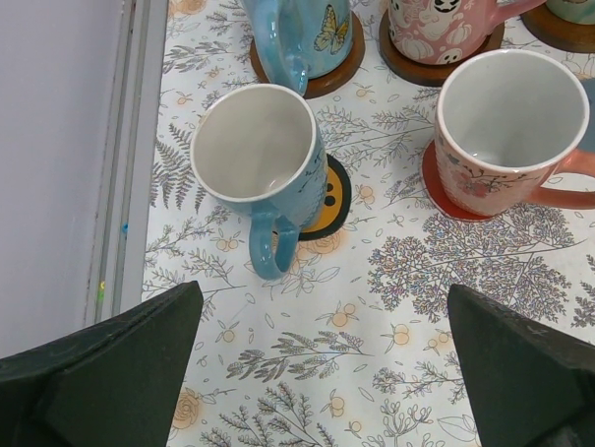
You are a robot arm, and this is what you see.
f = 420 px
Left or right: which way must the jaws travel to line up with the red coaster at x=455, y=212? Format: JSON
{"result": "right"}
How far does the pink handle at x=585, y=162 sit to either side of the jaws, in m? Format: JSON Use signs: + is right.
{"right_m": 0.150}
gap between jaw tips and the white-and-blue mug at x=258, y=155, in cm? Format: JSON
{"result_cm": 20.7}
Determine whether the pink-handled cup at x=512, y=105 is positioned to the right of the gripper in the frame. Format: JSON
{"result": true}
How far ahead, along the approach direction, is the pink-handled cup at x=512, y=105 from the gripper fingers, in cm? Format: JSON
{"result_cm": 16.8}
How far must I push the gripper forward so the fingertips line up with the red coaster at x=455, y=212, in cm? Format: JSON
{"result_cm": 14.8}
